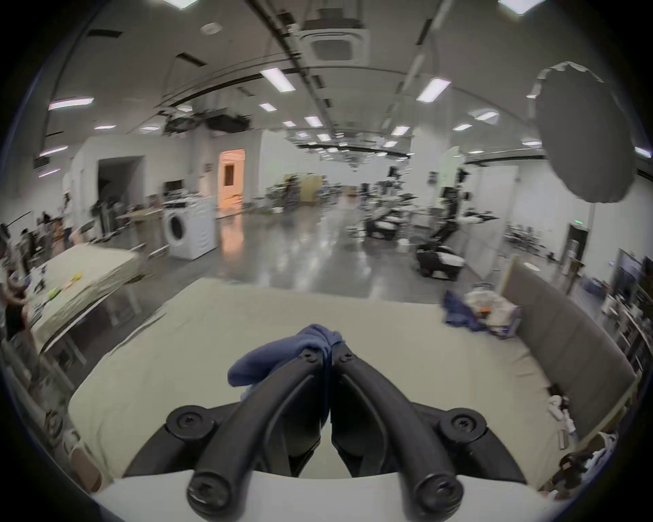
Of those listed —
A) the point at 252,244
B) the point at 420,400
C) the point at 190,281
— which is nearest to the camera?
the point at 420,400

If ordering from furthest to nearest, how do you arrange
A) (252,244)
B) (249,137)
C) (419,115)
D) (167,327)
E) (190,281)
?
(249,137) > (419,115) > (252,244) > (190,281) > (167,327)

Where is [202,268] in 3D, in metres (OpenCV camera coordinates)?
(-1.626, 0.093, 2.199)

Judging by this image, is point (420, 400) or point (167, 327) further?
point (167, 327)

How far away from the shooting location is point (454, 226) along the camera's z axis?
2218 mm

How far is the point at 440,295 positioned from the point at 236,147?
7544mm

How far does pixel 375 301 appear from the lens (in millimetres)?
1033

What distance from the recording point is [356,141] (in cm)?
647.7

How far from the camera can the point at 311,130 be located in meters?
6.154

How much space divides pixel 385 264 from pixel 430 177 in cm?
404.7

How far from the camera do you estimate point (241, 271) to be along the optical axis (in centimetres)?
223.4

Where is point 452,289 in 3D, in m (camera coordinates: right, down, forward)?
(1.643, 0.357, 2.179)

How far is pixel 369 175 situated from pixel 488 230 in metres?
5.055

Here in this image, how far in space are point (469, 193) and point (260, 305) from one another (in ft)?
8.384

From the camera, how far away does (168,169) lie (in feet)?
15.530

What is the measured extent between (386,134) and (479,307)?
289.05 inches

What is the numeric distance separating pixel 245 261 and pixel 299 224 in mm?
2512

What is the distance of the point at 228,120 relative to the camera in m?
4.748

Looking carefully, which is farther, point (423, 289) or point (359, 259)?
point (359, 259)

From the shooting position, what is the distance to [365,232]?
4256mm

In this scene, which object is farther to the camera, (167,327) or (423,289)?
(423,289)

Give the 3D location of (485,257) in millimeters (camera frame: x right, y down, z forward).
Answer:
(2430, -68, 2321)

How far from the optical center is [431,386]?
52.7cm
